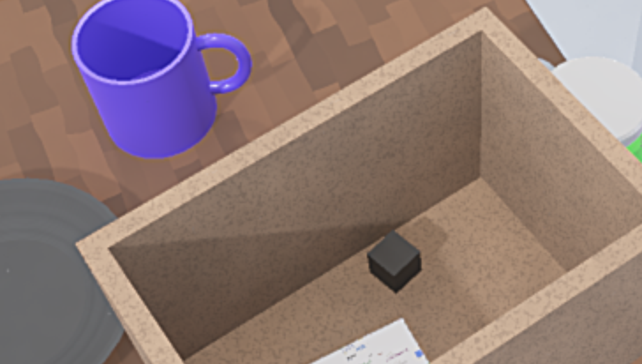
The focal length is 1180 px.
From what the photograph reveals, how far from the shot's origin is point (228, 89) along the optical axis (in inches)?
37.13

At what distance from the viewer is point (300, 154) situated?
2.433 feet

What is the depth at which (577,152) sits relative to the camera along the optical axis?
0.724 metres

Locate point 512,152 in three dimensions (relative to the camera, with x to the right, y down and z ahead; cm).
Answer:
(13.3, -2.0, 81.6)

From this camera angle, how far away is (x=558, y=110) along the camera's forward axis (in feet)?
2.355

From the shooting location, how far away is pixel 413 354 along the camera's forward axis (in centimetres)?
78.7

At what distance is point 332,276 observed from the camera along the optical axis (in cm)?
86.1

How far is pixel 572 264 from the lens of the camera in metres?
0.823

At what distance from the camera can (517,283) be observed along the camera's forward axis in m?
0.840

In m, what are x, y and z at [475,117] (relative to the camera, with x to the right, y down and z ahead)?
(0.109, -0.045, 0.829)
